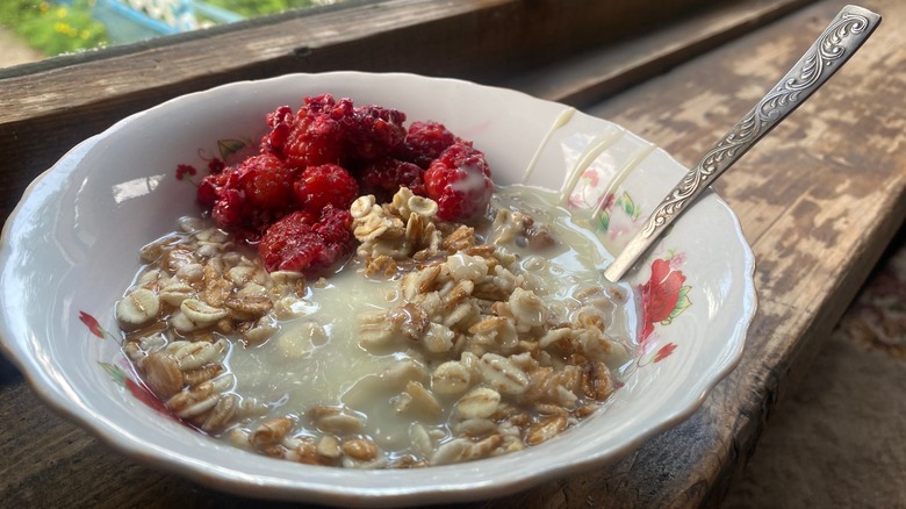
**Question:** Guess how far the raspberry at (x=306, y=242) is from the lens. Measure in inches. Tell me briefly.
**Answer:** 10.7 inches or so.

**Question:** What's the distance from my viewpoint to the oatmeal at (x=374, y=301) in inches? Tell me briefly.
**Answer:** Estimated at 10.3 inches.

**Question:** Taking depth into account, what's the distance between the point at (x=288, y=155) and the raspberry at (x=306, y=242) in inches? Tell me briefly.
**Answer:** About 1.2 inches apart.

**Question:** Say the depth of the point at (x=283, y=285). Measure in inches. Tell me briefly.
**Answer:** 10.4 inches, roughly.

**Question:** From where the camera stands, is the point at (x=288, y=155) or the point at (x=447, y=339) closer? Answer in a sentence.
**Answer:** That's the point at (x=447, y=339).

**Question:** Guess how far the point at (x=563, y=164) is from the lens. Measure in inches. Tell me briefly.
**Answer:** 12.2 inches, roughly.

